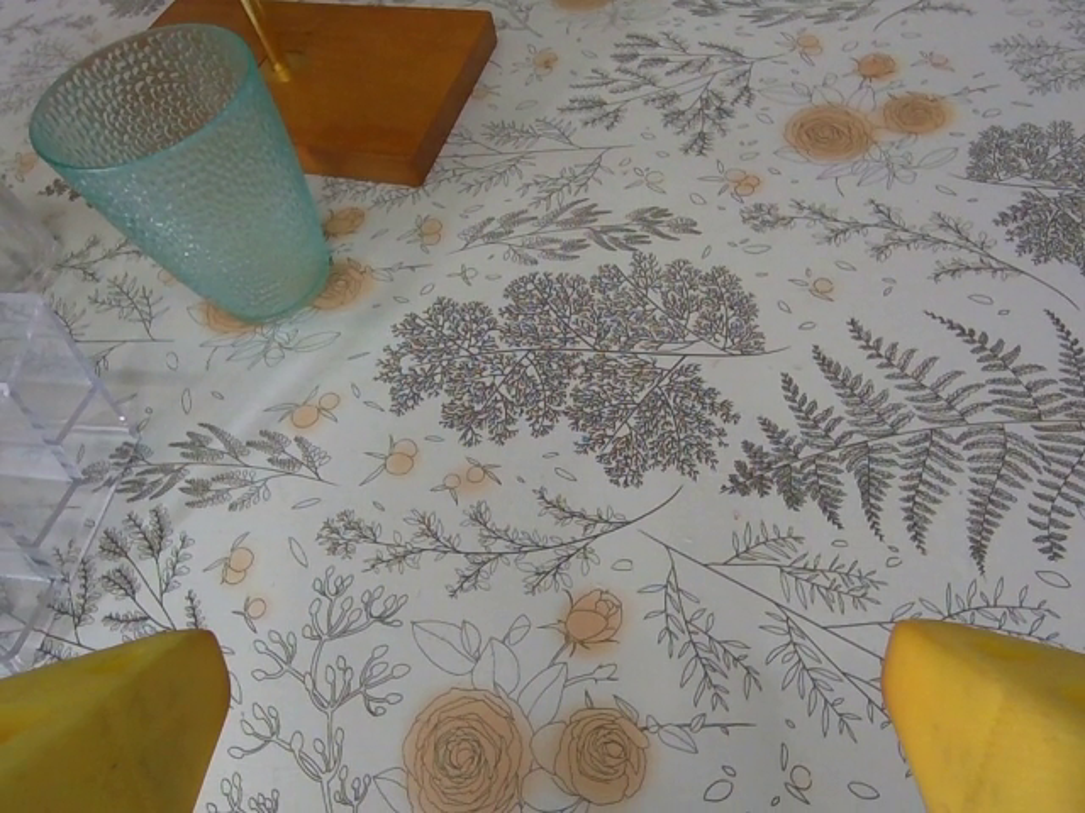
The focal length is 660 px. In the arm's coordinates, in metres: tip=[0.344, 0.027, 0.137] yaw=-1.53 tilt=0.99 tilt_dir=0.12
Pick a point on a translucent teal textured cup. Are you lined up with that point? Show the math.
Translucent teal textured cup: pixel (163, 127)
Where the gripper would land if it went straight down: (601, 738)
Offset right in the picture ≈ -0.157 m
Offset up in the picture ≈ 0.212 m
Picture right, in the arm's axes = (cos(yaw), sin(yaw)) = (cos(-1.53), sin(-1.53)) = (0.041, -0.999)
Picture up, in the arm's axes = (-sin(yaw), cos(yaw)) = (0.999, 0.041)
Move = offset right × picture right + offset up × picture up = -0.157 × (0.041, -0.999) + 0.212 × (0.999, 0.041) = (0.205, 0.166) m
Goal = tip + move = (0.344, 0.027) + (0.205, 0.166) = (0.549, 0.193) m
Distance to move = √(0.205² + 0.166²) = 0.264 m
Lined up (within 0.02 m)? 0.264 ≥ 0.02, so no
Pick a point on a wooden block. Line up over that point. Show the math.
Wooden block: pixel (370, 102)
Where the gripper would land if it went straight down: (601, 738)
Offset right in the picture ≈ -0.100 m
Offset up in the picture ≈ 0.291 m
Picture right, in the arm's axes = (cos(yaw), sin(yaw)) = (cos(-1.53), sin(-1.53)) = (0.041, -0.999)
Picture up, in the arm's axes = (-sin(yaw), cos(yaw)) = (0.999, 0.041)
Move = offset right × picture right + offset up × picture up = -0.100 × (0.041, -0.999) + 0.291 × (0.999, 0.041) = (0.287, 0.112) m
Goal = tip + move = (0.344, 0.027) + (0.287, 0.112) = (0.631, 0.139) m
Distance to move = √(0.287² + 0.112²) = 0.308 m
Already lined up (within 0.02 m)? 0.308 ≥ 0.02, so no
